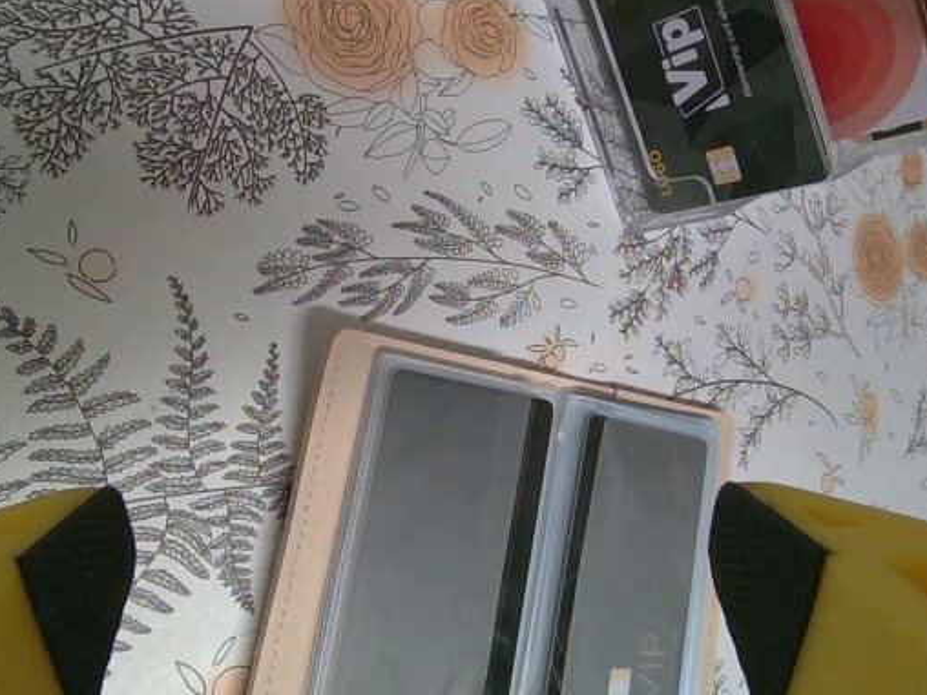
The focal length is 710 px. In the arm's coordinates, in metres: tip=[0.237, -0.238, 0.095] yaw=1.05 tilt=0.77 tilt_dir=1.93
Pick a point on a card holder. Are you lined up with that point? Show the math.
Card holder: at (499, 522)
Where the gripper would land, going straight down: (230, 444)
Offset right in the picture: about 0.070 m
Offset up in the picture: about -0.026 m
Picture right, in the arm's axes = (cos(yaw), sin(yaw)) = (cos(1.05), sin(1.05)) = (0.498, 0.867)
Picture up, in the arm's axes = (-sin(yaw), cos(yaw)) = (-0.867, 0.498)
Move = offset right * picture right + offset up * picture up = 0.070 * (0.498, 0.867) + (-0.026) * (-0.867, 0.498) = (0.057, 0.048) m
New position = tip + move = (0.237, -0.238) + (0.057, 0.048) = (0.294, -0.190) m
Distance to move = sqrt(0.057^2 + 0.048^2) = 0.075 m
Lined up (within 0.02 m)? 0.075 >= 0.02, so no
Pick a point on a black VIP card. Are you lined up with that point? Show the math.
Black VIP card: at (688, 11)
Where the gripper would land, going straight down: (230, 444)
Offset right in the picture: about 0.122 m
Offset up in the picture: about 0.117 m
Picture right, in the arm's axes = (cos(yaw), sin(yaw)) = (cos(1.05), sin(1.05)) = (0.498, 0.867)
Picture up, in the arm's axes = (-sin(yaw), cos(yaw)) = (-0.867, 0.498)
Move = offset right * picture right + offset up * picture up = 0.122 * (0.498, 0.867) + 0.117 * (-0.867, 0.498) = (-0.041, 0.164) m
New position = tip + move = (0.237, -0.238) + (-0.041, 0.164) = (0.196, -0.074) m
Distance to move = sqrt((-0.041)^2 + 0.164^2) = 0.169 m
Lined up (within 0.02 m)? 0.169 >= 0.02, so no
